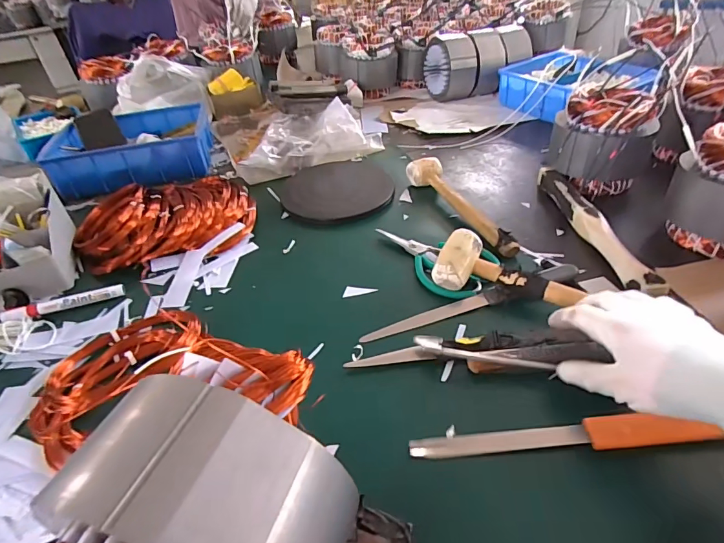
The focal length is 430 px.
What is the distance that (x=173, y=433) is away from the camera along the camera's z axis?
19.5 centimetres

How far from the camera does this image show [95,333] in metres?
0.536

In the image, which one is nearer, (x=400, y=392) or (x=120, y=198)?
(x=400, y=392)

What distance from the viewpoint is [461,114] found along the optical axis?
3.503 ft

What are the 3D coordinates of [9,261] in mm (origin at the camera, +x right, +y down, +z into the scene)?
(-461, -13, 556)

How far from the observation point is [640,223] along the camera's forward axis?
738mm

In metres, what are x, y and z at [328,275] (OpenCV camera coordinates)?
(-0.046, 0.005, 0.581)

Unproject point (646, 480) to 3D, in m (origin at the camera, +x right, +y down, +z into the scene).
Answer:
(0.229, 0.168, 0.342)

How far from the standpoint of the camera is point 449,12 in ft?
4.592

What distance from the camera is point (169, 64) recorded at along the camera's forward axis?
101.3 cm

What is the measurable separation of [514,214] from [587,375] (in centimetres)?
37.9

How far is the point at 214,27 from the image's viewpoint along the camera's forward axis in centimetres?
135.9

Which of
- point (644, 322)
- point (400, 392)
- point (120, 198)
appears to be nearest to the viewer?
point (644, 322)

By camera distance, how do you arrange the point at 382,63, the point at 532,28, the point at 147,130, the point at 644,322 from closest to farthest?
the point at 644,322, the point at 147,130, the point at 382,63, the point at 532,28

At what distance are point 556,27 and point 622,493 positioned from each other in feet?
4.583

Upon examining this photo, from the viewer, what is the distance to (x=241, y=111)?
1.097m

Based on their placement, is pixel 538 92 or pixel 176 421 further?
pixel 538 92

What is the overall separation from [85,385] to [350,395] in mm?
290

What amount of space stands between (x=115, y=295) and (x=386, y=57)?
2.982 ft

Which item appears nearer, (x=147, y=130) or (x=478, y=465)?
(x=478, y=465)

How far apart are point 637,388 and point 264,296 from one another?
1.366ft

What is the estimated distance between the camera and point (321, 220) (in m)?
0.701

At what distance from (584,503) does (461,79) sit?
3.320 ft
